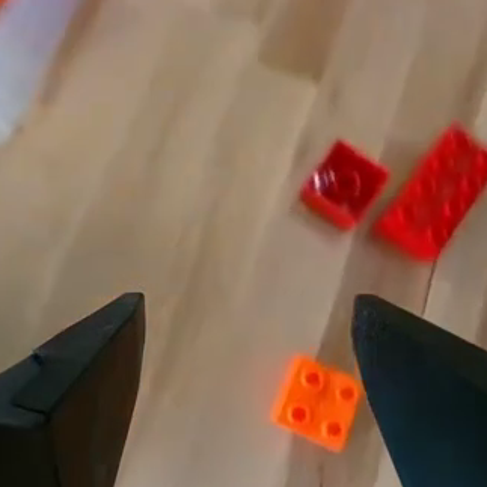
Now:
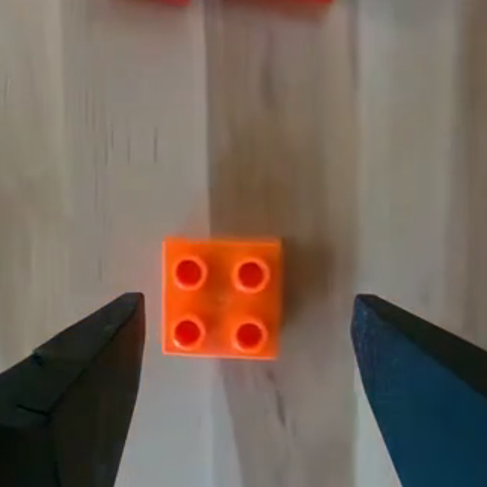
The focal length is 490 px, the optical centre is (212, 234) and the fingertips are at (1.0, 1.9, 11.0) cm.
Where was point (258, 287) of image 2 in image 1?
[349, 402]
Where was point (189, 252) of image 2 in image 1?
[316, 368]
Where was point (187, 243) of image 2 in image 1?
[314, 363]
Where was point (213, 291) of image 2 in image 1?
[322, 396]
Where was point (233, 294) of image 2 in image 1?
[333, 402]
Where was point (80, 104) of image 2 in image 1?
[267, 258]
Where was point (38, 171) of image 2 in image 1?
[227, 281]
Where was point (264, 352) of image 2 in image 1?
[338, 442]
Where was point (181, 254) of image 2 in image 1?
[311, 367]
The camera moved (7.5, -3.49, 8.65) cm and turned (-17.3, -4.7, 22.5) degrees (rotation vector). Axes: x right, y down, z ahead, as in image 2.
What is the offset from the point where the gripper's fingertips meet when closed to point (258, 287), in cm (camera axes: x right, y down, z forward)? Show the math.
In image 1: (349, 402)
Lens distortion: small
Corrected for the turn = (349, 402) rotated by (17.3, 4.7, -22.5) degrees = (412, 183)
Parallax in x = 412 - 258 = 154 px
Pixels from centre = 412 - 212 = 200 px
Depth = (focal length * move right - pixels from centre * move ahead) / parallax = (490 * 7.5 - 200 * 8.65) / 154 = (3675 - 1730) / 154 = 1945 / 154 = 12.6 cm
Right of the camera = (x - centre x) * depth / focal length = (258 - 212) * 12.6 / 490 = 1.2 cm
Down from the camera = (y - centre y) * depth / focal length = (287 - 234) * 12.6 / 490 = 1.4 cm
From the fingertips = (right, down, depth) - fingertips = (1.2, 1.4, 12.6) - (1.0, 1.9, 11.0) = (0.2, -0.5, 1.6) cm
Is that point where the fingertips would close? no
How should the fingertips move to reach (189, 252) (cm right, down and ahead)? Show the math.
In image 1: (316, 368)
Lens distortion: small
Corrected for the turn = (316, 368) rotated by (17.3, 4.7, -22.5) degrees = (370, 164)
Parallax in x = 370 - 189 = 181 px
Pixels from centre = 370 - 212 = 158 px
Depth = (focal length * move right - pixels from centre * move ahead) / parallax = (490 * 7.5 - 158 * 8.65) / 181 = (3675 - 1366.7) / 181 = 2308.3 / 181 = 12.8 cm
Right of the camera = (x - centre x) * depth / focal length = (189 - 212) * 12.8 / 490 = -0.6 cm
Down from the camera = (y - centre y) * depth / focal length = (252 - 234) * 12.8 / 490 = 0.5 cm
From the fingertips = (right, down, depth) - fingertips = (-0.6, 0.5, 12.8) - (1.0, 1.9, 11.0) = (-1.6, -1.4, 1.8) cm
Is that point where the fingertips would close? no
